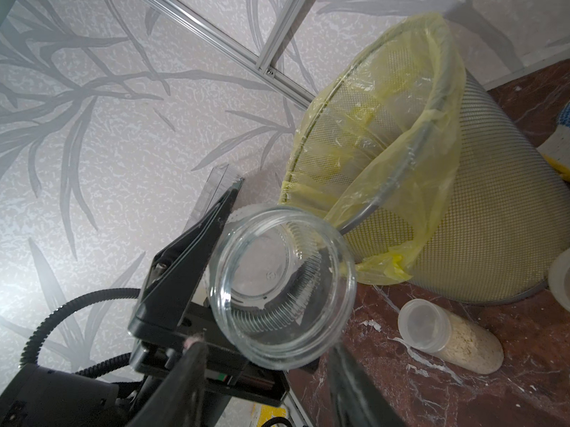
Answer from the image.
Which one is closer to the lens, the point at (217,124) or the point at (235,375), in this image? Answer: point at (235,375)
Which one is closer to the lens, the point at (254,103) or the point at (254,25), in this image? Answer: point at (254,25)
Judge whether the point at (9,270) lies more than 120 cm away from the camera. (Y/N) Answer: N
Could you work out the distance between the point at (235,375) and the point at (217,124)? In centimetres, please. Number only. Answer: 64.2
What's the z-distance of the point at (108,41) from the camera? In centimetres, please. Number only. Answer: 56.1
Quick one: depth of the point at (70,188)? In centimetres, please. Number only. Answer: 53.2
